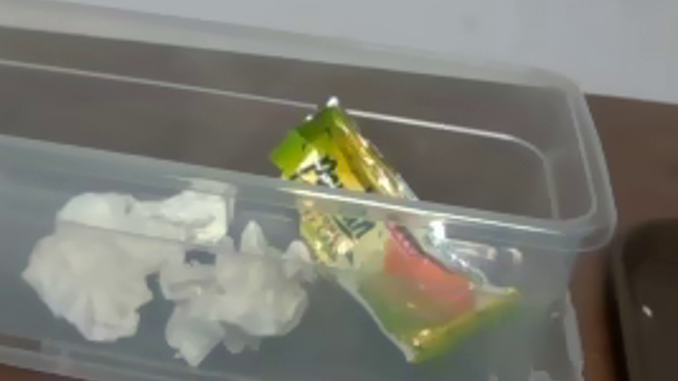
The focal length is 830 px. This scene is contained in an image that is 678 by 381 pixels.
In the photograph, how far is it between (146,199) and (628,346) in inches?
8.66

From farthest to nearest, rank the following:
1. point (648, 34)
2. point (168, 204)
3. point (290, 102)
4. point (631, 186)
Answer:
point (648, 34), point (631, 186), point (290, 102), point (168, 204)

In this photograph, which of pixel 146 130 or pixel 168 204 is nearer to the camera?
pixel 168 204

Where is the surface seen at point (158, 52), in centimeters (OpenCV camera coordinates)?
(-8.7, -6.6, 39.3)

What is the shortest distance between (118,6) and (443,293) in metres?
0.432

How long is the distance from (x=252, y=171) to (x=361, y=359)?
0.130 metres

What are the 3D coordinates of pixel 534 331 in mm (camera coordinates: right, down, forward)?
(69, 50, 300)

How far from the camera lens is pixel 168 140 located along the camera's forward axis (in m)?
0.412

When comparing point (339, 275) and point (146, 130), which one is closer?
point (339, 275)

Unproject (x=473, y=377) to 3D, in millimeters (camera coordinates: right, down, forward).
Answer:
(51, 72, 321)

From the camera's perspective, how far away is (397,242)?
0.277 metres

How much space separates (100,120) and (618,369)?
271 mm

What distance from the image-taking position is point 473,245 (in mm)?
272

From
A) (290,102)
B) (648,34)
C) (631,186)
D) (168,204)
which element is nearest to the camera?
(168,204)

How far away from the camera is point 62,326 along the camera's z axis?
0.329 metres

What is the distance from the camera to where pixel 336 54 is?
38.5 centimetres

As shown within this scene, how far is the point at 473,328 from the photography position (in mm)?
302

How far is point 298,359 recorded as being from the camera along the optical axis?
32.2cm

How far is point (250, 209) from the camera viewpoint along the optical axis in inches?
10.99

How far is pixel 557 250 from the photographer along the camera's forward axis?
26.7 centimetres

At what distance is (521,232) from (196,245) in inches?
4.45

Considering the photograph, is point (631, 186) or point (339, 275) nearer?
point (339, 275)

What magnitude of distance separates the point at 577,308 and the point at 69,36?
10.89 inches
